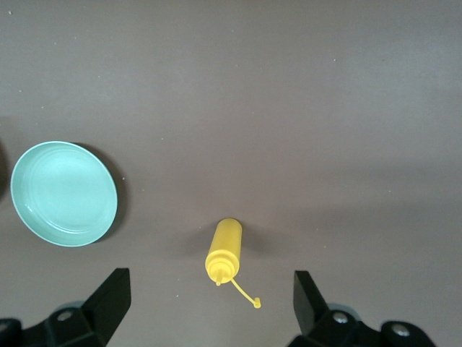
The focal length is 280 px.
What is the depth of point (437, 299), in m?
0.53
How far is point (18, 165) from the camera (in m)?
0.50
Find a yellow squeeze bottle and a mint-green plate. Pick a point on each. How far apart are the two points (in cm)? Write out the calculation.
Yellow squeeze bottle: pixel (221, 262), depth: about 37.5 cm
Mint-green plate: pixel (63, 189), depth: about 52.2 cm
Offset in the image plane: about 31.8 cm
Depth offset = 52.2 - 37.5 = 14.7 cm
Total distance = sqrt(offset in the image plane^2 + depth offset^2) = sqrt(31.8^2 + 14.7^2) = 35.0 cm
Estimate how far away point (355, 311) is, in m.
0.54
